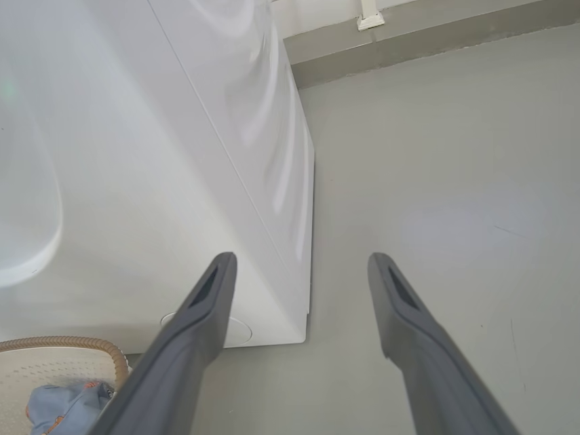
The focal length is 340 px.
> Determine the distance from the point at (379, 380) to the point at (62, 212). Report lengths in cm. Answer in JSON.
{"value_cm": 35.0}
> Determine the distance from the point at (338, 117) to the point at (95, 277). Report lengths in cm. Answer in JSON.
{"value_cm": 59.3}
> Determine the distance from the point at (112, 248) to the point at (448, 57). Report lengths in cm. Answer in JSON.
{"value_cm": 82.0}
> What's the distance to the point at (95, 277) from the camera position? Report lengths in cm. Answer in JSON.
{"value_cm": 31.7}
